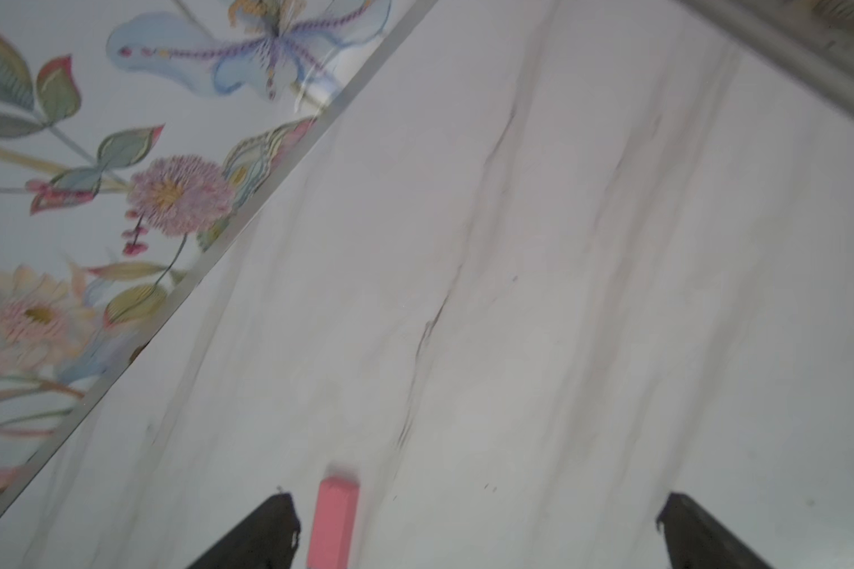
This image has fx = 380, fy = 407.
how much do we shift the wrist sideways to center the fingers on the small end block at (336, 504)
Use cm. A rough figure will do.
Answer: Left by 11 centimeters.
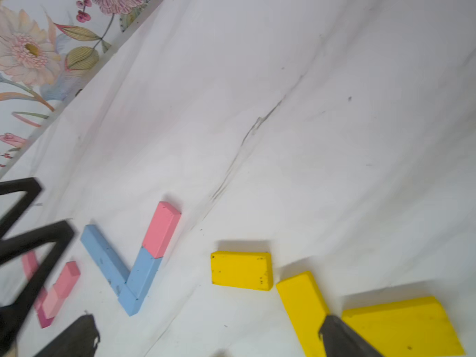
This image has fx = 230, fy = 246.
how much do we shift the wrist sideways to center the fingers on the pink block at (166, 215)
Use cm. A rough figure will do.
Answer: Left by 5 centimeters.
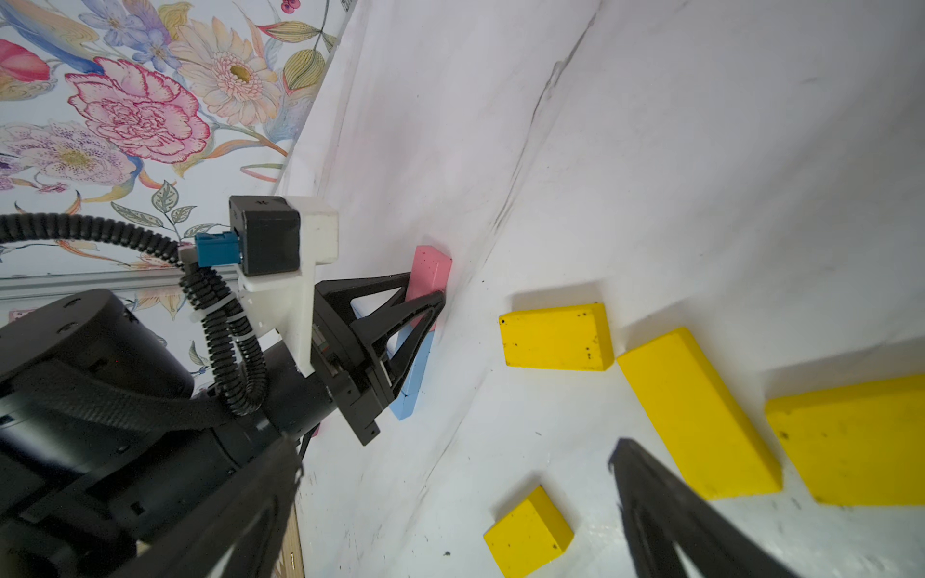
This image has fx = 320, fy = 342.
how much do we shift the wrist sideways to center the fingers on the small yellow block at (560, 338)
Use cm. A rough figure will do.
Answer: Right by 6 centimeters.
